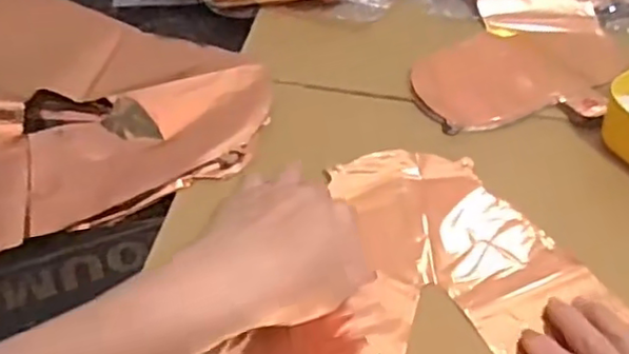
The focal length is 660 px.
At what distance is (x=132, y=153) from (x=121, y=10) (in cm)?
22.3

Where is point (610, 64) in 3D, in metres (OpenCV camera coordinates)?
(0.305, -0.116, 0.634)

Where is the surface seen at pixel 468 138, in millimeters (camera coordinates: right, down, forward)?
(142, -35, 584)

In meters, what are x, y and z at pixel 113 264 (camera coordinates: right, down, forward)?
(-0.141, 0.063, 0.512)

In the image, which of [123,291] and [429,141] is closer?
[123,291]

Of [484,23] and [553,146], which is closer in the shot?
[553,146]

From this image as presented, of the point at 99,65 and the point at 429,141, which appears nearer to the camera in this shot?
the point at 429,141

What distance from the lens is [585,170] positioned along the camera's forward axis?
0.562 meters

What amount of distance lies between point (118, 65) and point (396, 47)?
0.855ft

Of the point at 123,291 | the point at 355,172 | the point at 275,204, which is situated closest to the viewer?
the point at 123,291

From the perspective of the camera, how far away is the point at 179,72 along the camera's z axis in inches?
25.03

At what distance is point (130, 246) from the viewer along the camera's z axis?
0.521 m

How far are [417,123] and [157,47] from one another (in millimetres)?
262

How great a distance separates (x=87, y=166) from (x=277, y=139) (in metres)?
0.149

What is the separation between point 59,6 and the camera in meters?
0.709

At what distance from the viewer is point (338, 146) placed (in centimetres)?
56.7

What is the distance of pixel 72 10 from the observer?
0.705 metres

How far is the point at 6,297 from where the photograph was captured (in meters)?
0.488

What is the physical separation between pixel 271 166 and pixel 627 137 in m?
0.306

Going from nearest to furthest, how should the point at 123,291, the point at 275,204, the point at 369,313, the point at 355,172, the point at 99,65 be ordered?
the point at 123,291
the point at 275,204
the point at 369,313
the point at 355,172
the point at 99,65

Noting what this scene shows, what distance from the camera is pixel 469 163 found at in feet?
1.813

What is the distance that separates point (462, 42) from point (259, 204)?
36.4 centimetres

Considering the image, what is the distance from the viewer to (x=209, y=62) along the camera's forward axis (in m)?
0.638
